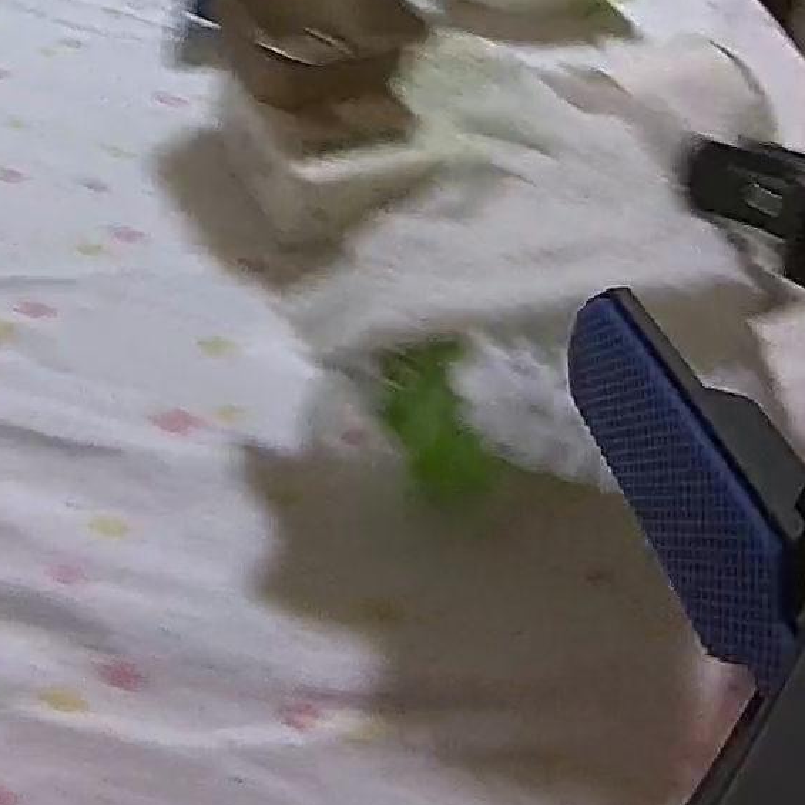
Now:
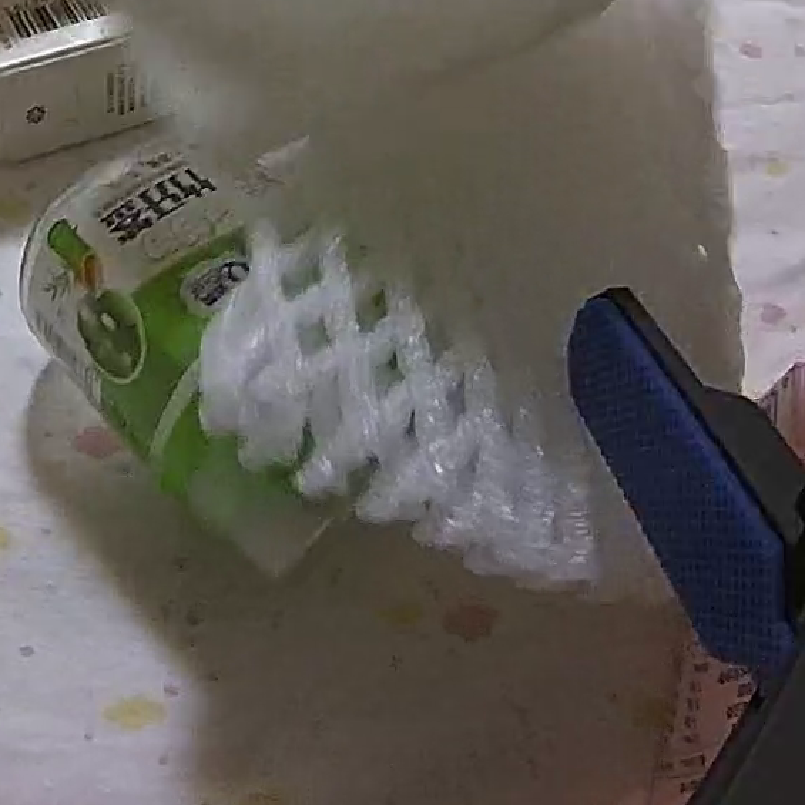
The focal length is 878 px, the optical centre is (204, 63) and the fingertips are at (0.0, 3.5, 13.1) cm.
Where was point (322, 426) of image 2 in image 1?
[538, 425]
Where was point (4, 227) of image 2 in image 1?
[287, 293]
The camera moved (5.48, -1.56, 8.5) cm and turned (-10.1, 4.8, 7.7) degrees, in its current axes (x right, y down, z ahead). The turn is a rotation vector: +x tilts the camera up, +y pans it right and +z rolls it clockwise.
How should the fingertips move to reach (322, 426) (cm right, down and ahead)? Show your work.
Match in image 1: (538, 425)
Lens distortion: too large to triangulate
Estimated depth ≈ 11.3 cm
Right of the camera ≈ 1.6 cm
Down from the camera ≈ 5.0 cm
From the fingertips = (right, down, depth) - fingertips = (1.6, 5.0, 11.3) - (0.0, 3.5, 13.1) = (1.6, 1.5, -1.8) cm
Between the fingers? yes
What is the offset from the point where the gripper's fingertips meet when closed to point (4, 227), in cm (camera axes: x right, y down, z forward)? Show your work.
Match in image 1: (287, 293)
Lens distortion: small
With the camera's turn undone = (287, 293) rotated by (10.1, -4.8, -7.7) degrees = (231, 125)
Shift in x = 231 - 4 = 227 px
Pixels from centre = 231 - 204 = 27 px
Depth = (focal length * move right - pixels from centre * move ahead) / shift = (878 * 5.48 - 27 * 8.5) / 227 = (4811.44 - 229.5) / 227 = 4581.94 / 227 = 20.2 cm
Right of the camera ≈ -4.7 cm
Down from the camera ≈ 3.9 cm
From the fingertips = (right, down, depth) - fingertips = (-4.7, 3.9, 20.2) - (0.0, 3.5, 13.1) = (-4.7, 0.4, 7.1) cm
Between the fingers? no
